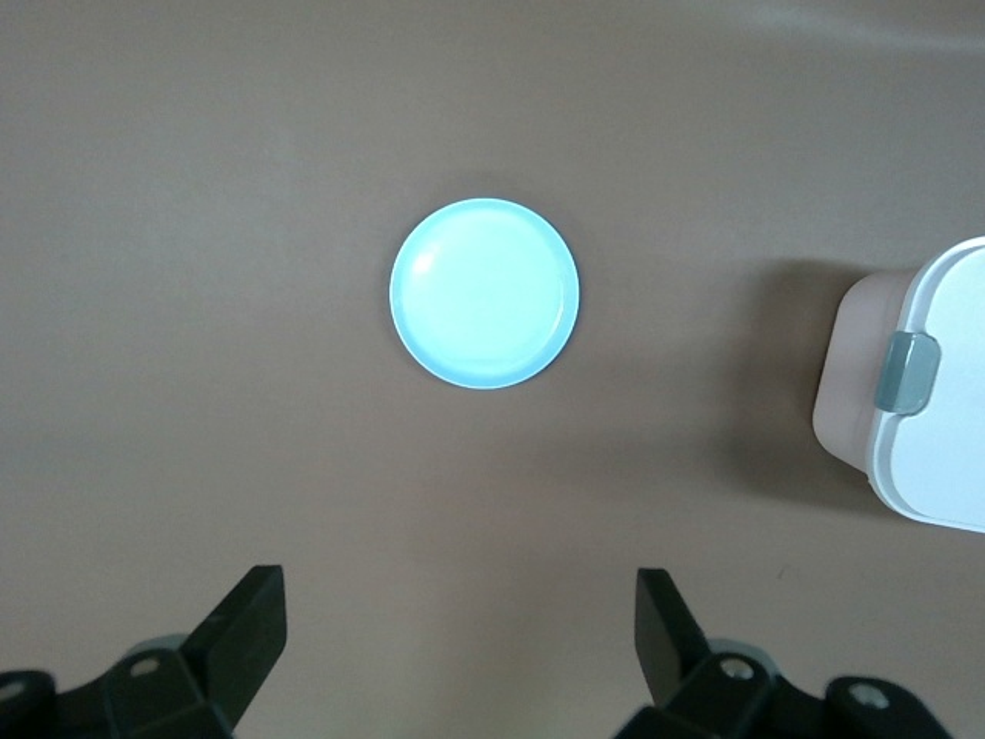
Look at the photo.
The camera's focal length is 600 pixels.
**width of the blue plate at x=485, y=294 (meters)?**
0.187 meters

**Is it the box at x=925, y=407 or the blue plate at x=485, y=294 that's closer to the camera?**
Should be the box.

